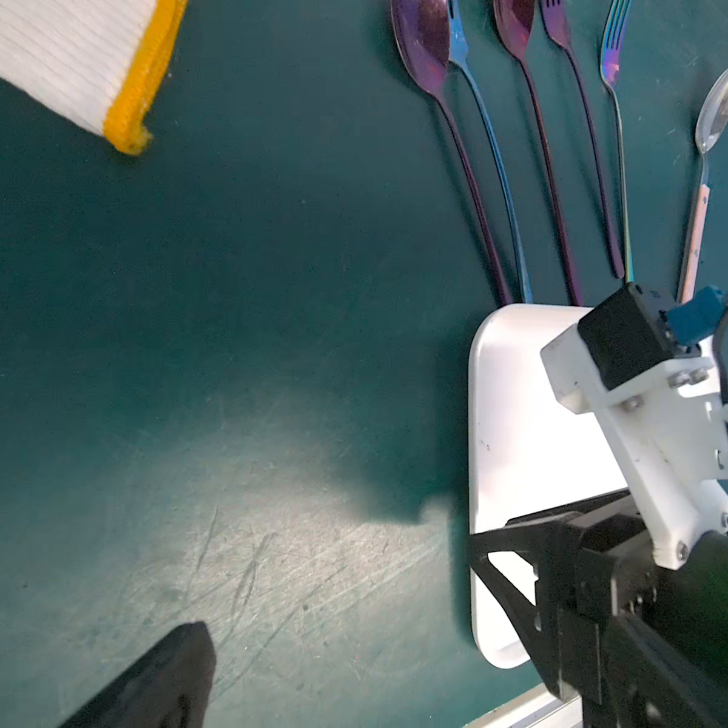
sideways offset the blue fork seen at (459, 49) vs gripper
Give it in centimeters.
2.8 centimeters right.
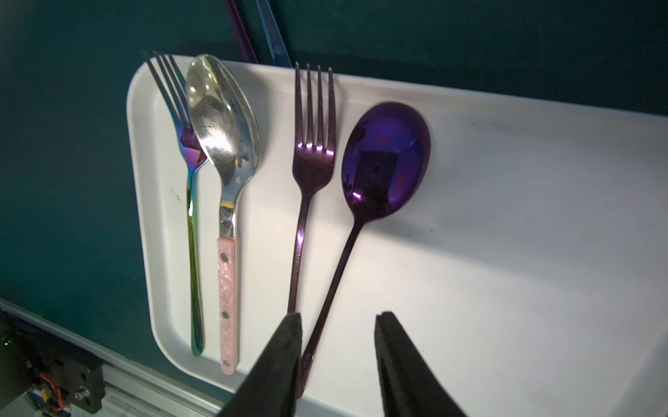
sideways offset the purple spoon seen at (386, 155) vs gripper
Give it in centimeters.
2.5 centimeters right.
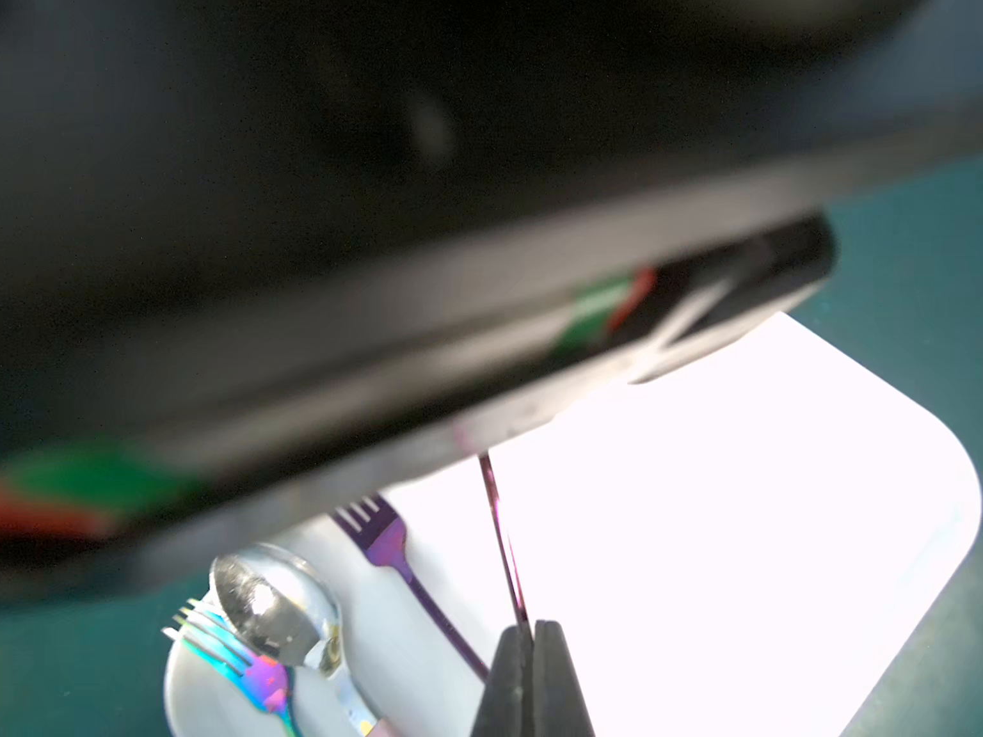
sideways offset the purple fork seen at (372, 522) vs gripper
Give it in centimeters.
7.9 centimeters left.
